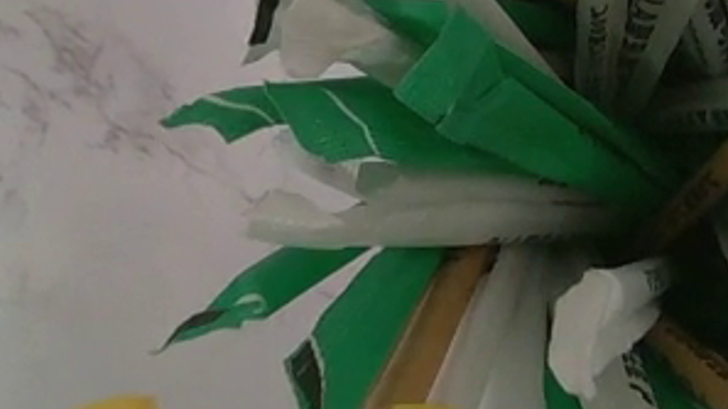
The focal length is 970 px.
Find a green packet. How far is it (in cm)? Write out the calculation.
Location: (337, 366)
Opposite edges: (313, 331), (384, 371)
Span in the image = sqrt((384 - 313)**2 + (371 - 331)**2) = 81 px
Physical span ~ 1.1 cm
Distance = focal length * physical span / span in the image = 970 * 1.1 / 81 = 13.2 cm
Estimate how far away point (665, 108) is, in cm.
20.2
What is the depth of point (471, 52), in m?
0.125
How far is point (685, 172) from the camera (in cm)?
19.7
